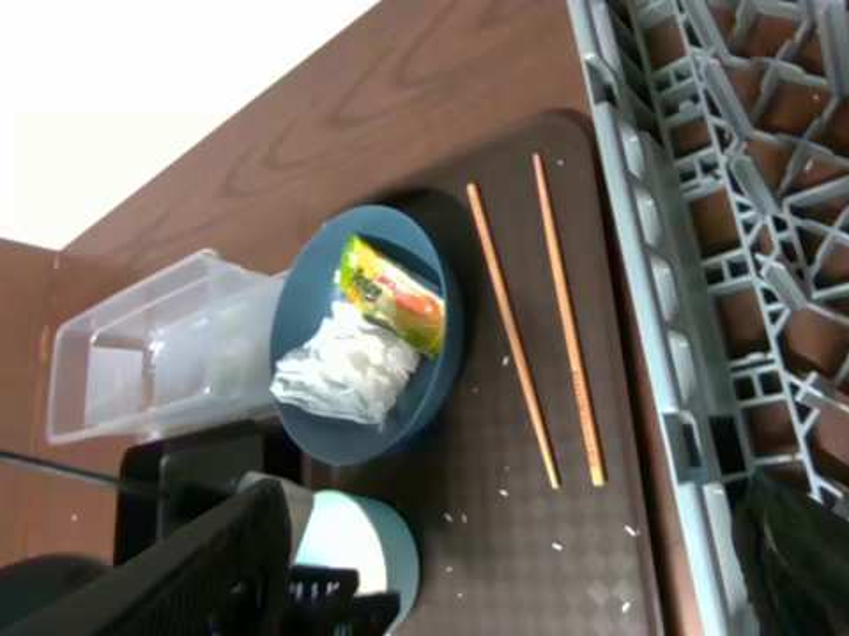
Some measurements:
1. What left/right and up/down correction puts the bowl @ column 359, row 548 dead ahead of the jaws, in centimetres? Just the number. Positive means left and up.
(+10.8, -26.0)
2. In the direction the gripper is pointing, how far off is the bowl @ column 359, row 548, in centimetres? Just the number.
23.9
